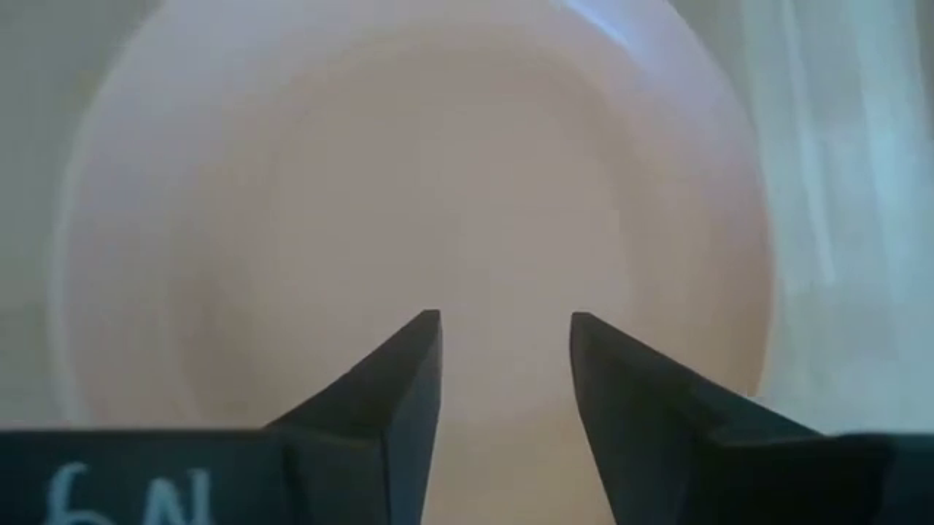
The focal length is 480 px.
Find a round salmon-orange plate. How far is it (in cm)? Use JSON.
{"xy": [438, 175], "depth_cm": 19.1}
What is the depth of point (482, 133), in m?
0.199
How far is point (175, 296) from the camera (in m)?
0.153
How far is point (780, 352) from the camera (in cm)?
26.0
